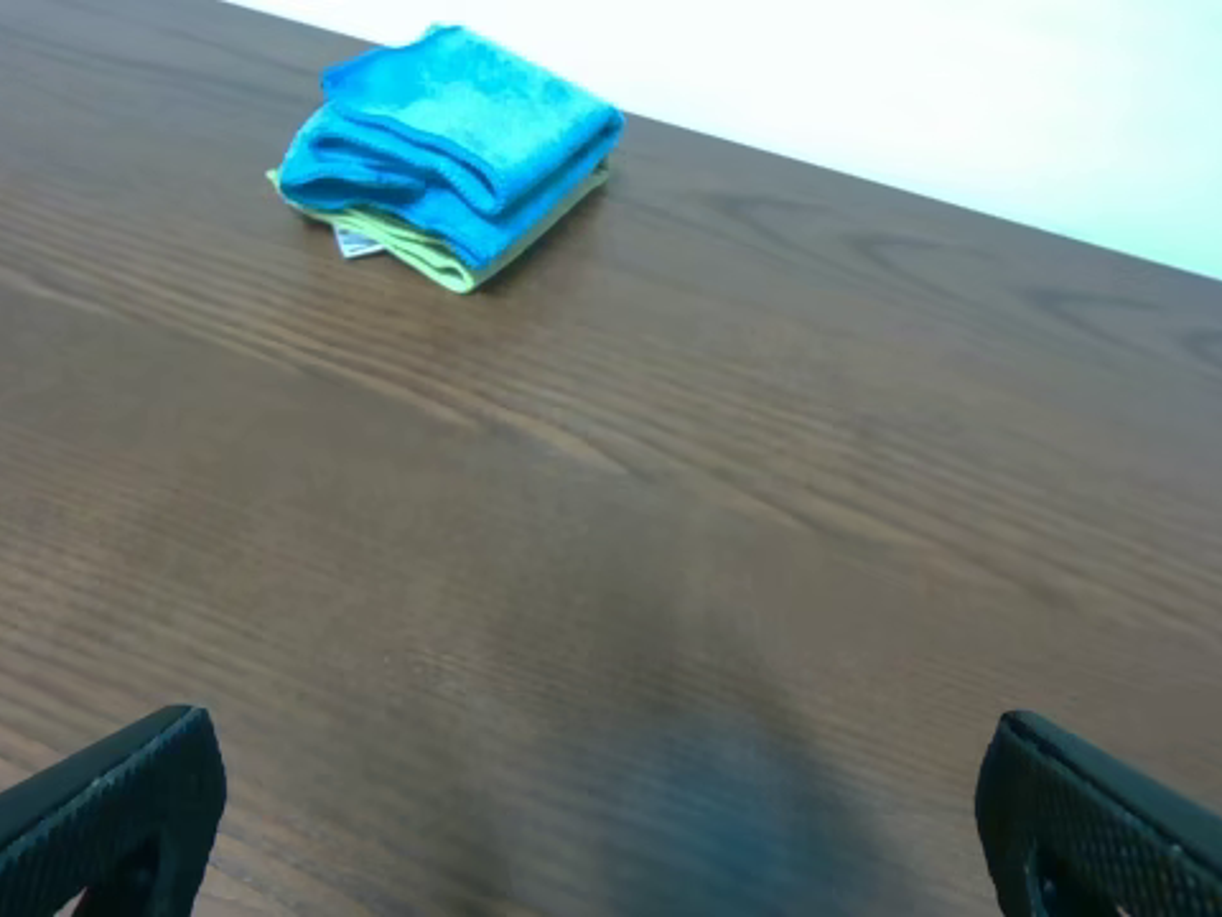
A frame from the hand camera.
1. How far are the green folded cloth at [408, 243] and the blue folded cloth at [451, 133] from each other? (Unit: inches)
2.1
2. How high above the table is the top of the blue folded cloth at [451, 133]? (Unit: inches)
2.8
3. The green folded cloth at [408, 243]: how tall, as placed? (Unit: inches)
0.9
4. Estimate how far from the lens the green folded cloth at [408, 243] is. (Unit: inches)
15.0
